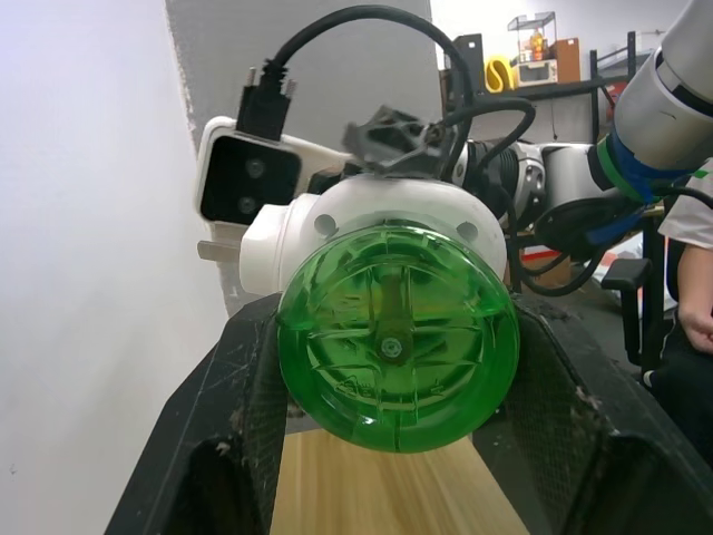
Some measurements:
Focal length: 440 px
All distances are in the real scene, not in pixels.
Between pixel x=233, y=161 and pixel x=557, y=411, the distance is 16.7cm.
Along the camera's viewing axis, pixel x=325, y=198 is 11.0cm out.
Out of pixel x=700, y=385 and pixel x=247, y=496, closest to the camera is pixel x=247, y=496.
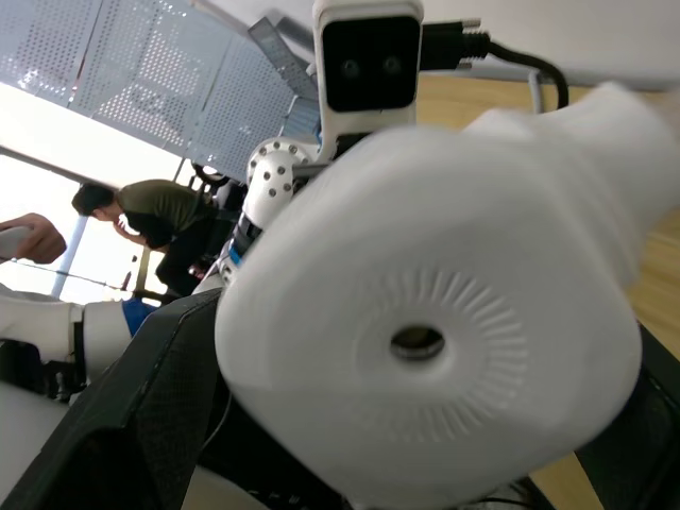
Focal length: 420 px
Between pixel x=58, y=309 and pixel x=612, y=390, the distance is 37.5cm.
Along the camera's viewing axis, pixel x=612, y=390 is 6.2cm out.
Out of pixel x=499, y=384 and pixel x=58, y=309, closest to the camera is pixel x=499, y=384.
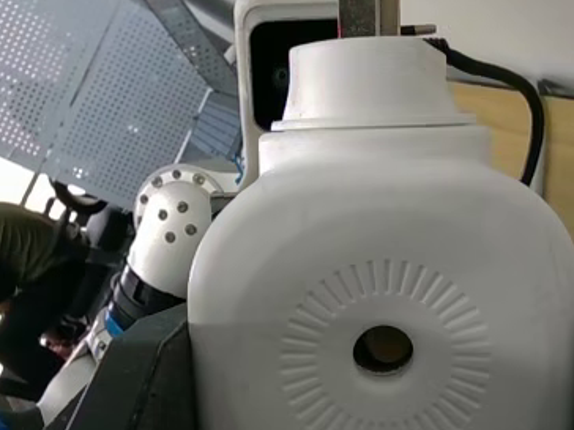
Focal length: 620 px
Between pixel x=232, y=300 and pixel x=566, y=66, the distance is 42.4cm.
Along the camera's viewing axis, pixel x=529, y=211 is 8.1cm out.
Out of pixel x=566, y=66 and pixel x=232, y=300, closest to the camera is pixel x=232, y=300.
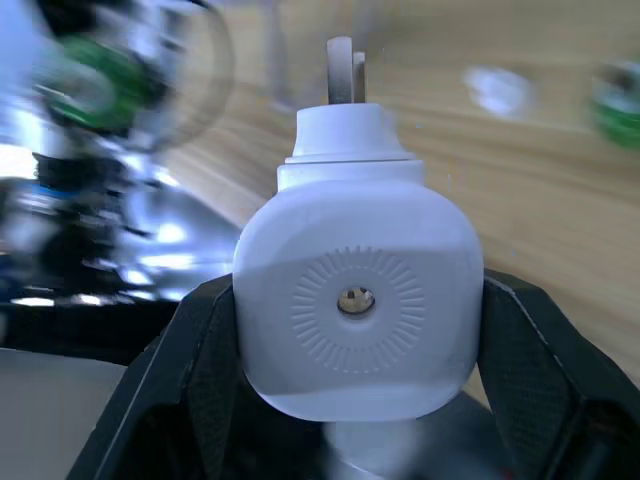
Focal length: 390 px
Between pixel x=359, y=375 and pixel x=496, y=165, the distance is 23.0cm.
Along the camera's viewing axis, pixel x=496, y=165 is 27.1cm out.
